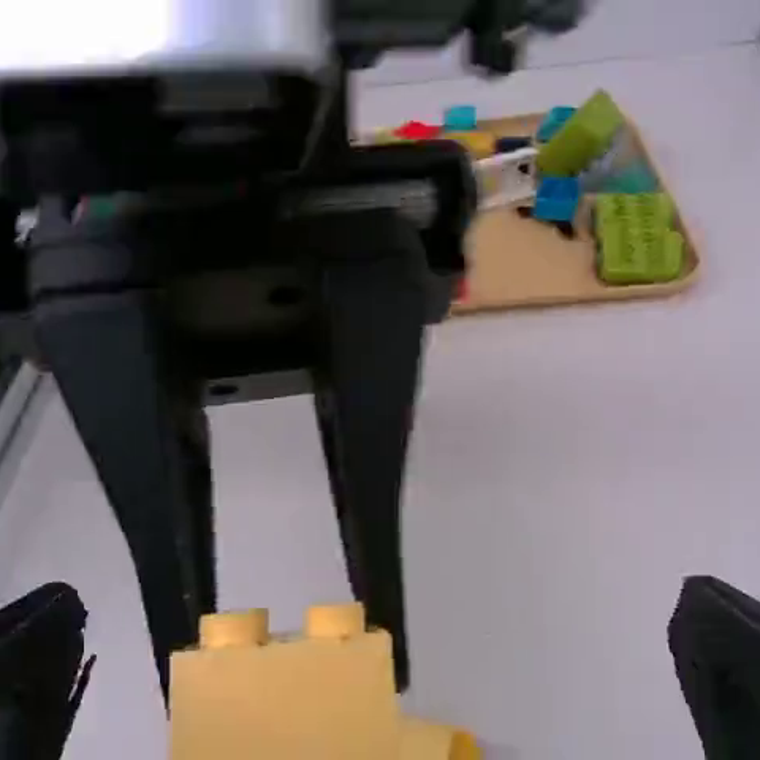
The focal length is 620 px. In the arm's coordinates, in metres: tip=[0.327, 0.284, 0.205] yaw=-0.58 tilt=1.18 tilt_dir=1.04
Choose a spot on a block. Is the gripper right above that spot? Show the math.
Block: pixel (284, 703)
Where the gripper would land: (384, 623)
Gap right in the picture ≈ -0.015 m
Gap up in the picture ≈ -0.012 m
Picture right, in the arm's axes = (cos(yaw), sin(yaw)) = (cos(-0.58), sin(-0.58)) = (0.836, -0.548)
Picture up, in the arm's axes = (-sin(yaw), cos(yaw)) = (0.548, 0.836)
Move = gap right * picture right + gap up * picture up = -0.015 * (0.836, -0.548) + (-0.012) * (0.548, 0.836) = (-0.019, -0.002) m
New position = tip + move = (0.327, 0.284) + (-0.019, -0.002) = (0.308, 0.282) m
Length of the move = sqrt((-0.019)^2 + (-0.002)^2) = 0.019 m
Lined up (within 0.02 m)? 0.019 < 0.02, so yes
